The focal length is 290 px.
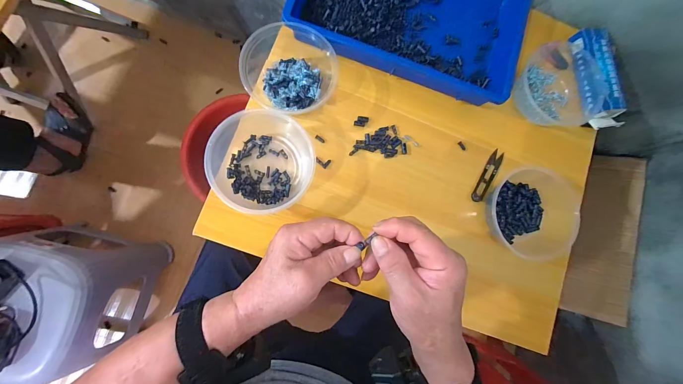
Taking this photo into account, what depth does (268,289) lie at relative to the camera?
0.243 metres

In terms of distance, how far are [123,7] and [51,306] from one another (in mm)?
925

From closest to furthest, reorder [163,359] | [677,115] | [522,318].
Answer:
1. [163,359]
2. [522,318]
3. [677,115]

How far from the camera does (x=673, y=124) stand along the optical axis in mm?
659

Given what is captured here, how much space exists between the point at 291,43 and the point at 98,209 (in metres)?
0.872

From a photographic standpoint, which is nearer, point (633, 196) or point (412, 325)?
point (412, 325)

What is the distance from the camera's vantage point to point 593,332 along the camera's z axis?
755mm

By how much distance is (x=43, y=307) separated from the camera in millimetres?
579

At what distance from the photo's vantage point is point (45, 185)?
2.929 ft

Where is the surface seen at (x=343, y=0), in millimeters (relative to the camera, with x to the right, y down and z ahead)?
(4, -314, 475)

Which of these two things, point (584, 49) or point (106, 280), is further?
point (106, 280)

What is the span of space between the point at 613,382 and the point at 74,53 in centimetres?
175.6

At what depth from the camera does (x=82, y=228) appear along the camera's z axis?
889 millimetres

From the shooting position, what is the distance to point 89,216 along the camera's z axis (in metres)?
0.909

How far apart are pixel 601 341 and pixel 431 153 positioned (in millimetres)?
715

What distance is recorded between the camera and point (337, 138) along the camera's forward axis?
0.468 metres

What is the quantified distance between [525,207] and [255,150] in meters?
0.443

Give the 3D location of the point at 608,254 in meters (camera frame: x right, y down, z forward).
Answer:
(0.683, 0.160, 0.738)

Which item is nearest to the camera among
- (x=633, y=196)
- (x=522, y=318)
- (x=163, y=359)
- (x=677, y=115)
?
(x=163, y=359)

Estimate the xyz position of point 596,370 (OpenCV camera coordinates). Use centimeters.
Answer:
(64.4, 45.1, 72.9)

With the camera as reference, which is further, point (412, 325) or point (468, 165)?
point (468, 165)

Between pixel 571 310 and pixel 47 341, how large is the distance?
4.161ft

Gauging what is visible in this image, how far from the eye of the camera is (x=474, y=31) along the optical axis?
0.512m
